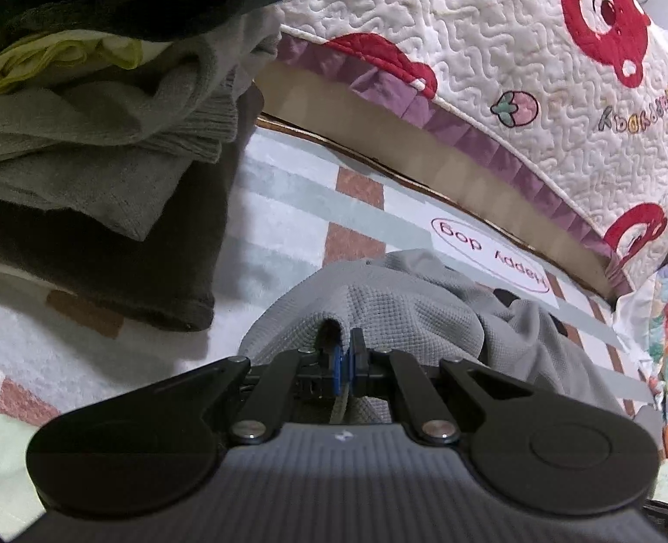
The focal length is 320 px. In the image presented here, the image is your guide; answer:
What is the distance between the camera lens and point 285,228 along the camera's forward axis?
34.0 centimetres

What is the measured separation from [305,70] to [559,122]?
412mm

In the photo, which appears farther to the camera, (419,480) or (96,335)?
(96,335)

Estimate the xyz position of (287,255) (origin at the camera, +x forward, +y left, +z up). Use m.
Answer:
(0.319, 0.046, 0.016)

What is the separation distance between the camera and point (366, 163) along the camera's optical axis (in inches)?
19.63

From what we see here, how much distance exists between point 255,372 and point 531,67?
51.0cm

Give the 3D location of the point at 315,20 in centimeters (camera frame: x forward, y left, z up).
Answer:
(33.6, 2.8, 33.7)

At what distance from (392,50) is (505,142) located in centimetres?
22.7

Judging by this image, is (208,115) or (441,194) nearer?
(208,115)

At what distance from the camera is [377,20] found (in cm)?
31.7

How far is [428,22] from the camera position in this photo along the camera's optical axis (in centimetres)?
30.7

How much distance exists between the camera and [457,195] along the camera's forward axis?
0.510 m

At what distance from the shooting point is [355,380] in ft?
0.336

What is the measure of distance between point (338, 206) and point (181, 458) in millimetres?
373

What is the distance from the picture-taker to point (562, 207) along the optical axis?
494mm

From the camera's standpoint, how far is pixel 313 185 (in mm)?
408

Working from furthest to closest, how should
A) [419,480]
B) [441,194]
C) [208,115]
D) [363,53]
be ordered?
1. [441,194]
2. [363,53]
3. [208,115]
4. [419,480]

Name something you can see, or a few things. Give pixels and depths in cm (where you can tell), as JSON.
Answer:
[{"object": "checked blanket", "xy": [294, 200], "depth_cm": 37.6}, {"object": "grey waffle-knit garment", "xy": [404, 308]}]
